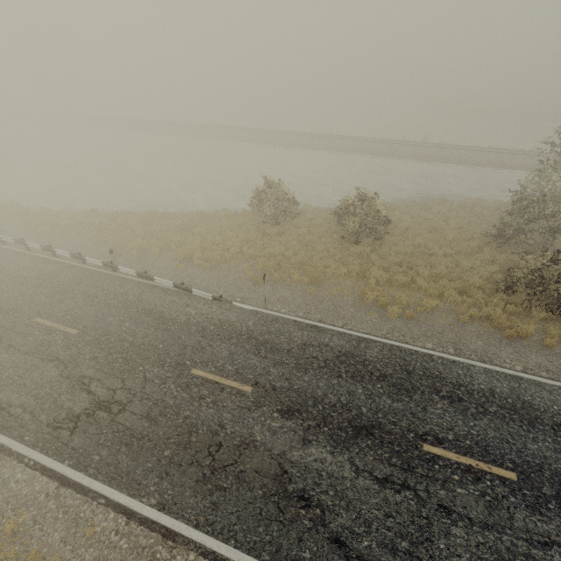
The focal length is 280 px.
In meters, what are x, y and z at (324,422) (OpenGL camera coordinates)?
(1.30, -4.20, -8.27)

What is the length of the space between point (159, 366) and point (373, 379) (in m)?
7.33

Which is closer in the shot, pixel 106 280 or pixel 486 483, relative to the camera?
pixel 486 483

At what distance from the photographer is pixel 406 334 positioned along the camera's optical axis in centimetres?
1128

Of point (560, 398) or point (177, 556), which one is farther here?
point (560, 398)

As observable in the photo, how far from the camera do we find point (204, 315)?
464 inches

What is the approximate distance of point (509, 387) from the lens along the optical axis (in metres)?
9.24

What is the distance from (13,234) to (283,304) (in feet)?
58.8

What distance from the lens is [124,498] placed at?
6.95 meters

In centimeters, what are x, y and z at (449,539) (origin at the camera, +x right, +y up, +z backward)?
(379, -582, -630)

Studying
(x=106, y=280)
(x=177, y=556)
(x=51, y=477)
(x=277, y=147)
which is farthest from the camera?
(x=277, y=147)

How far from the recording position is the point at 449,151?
1233 inches

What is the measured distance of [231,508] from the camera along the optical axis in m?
6.76

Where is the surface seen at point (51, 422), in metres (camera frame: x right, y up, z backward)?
(-6.80, -4.23, -8.32)

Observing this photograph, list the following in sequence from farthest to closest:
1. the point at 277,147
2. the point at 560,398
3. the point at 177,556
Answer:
the point at 277,147
the point at 560,398
the point at 177,556

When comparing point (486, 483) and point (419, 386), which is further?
point (419, 386)

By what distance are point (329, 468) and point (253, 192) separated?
13.9 metres

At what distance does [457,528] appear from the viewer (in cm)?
645

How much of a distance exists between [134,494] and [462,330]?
12407 mm

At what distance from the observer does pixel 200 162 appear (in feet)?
103

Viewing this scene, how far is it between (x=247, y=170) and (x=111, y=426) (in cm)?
2598
